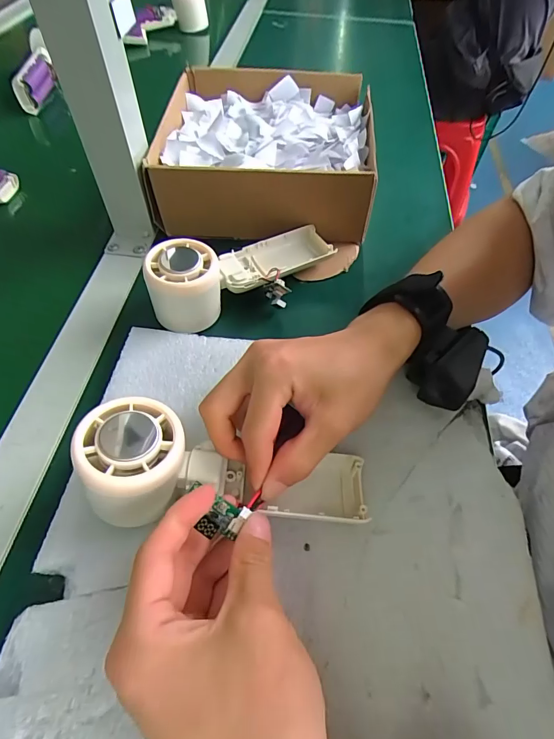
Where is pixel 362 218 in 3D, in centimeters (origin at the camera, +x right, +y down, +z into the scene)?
(8.0, -14.0, 37.6)

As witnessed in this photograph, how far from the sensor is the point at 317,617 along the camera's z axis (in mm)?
219

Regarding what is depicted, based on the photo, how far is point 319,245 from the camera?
380mm

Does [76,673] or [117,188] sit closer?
[76,673]

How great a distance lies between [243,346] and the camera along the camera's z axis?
1.030 ft

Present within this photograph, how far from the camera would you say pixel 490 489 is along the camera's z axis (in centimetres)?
25.7

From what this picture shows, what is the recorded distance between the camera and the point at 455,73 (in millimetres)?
1066

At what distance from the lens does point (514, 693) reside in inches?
7.88

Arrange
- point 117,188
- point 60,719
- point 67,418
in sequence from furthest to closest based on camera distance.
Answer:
point 117,188, point 67,418, point 60,719

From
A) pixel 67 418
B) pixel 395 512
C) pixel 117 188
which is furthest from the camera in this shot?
pixel 117 188

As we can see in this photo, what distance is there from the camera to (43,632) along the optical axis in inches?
8.20

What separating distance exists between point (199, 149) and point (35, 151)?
373mm

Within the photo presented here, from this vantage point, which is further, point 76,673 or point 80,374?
point 80,374

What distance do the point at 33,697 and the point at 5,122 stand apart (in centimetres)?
67.0

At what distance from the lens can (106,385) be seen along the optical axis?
11.53 inches

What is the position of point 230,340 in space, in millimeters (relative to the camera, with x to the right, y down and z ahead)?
(-36, -23, 317)

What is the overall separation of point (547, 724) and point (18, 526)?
303mm

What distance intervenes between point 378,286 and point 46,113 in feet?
1.709

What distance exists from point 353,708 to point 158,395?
212 millimetres

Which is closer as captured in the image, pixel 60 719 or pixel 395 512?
pixel 60 719

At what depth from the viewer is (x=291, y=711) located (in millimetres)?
137

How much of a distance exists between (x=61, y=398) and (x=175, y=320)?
101 mm

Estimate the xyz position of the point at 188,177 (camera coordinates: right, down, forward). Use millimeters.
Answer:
(-76, -165, 347)
